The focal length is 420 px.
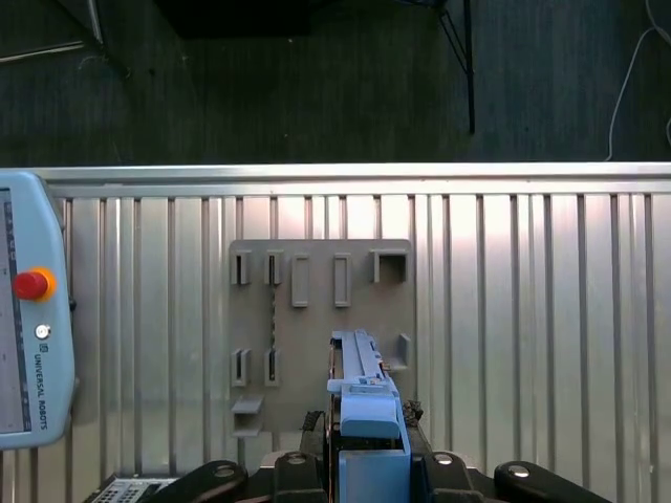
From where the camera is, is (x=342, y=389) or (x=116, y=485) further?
(x=116, y=485)

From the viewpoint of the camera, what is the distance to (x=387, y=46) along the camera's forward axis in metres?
1.30

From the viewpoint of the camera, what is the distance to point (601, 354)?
0.48m

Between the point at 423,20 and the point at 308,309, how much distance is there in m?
1.21

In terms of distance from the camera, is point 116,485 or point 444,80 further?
point 444,80

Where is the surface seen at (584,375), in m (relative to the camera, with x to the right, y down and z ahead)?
(0.289, 0.139, 0.477)

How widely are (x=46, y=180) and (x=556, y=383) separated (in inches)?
24.91

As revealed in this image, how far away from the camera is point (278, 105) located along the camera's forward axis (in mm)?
1299

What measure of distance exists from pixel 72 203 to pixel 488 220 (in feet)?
1.58

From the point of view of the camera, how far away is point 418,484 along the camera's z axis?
0.11 m

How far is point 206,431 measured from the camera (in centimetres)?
47.2

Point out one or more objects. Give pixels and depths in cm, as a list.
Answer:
- grey fixture plate [316,304]: 46.4 cm

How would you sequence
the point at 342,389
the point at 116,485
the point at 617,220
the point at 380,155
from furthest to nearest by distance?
the point at 380,155, the point at 617,220, the point at 116,485, the point at 342,389

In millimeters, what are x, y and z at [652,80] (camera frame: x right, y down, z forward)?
(1019, -567, 1319)

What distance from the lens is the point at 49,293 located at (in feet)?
1.41

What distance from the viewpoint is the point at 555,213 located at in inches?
18.86

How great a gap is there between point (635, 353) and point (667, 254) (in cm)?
12.2

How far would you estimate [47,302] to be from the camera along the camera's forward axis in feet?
1.41
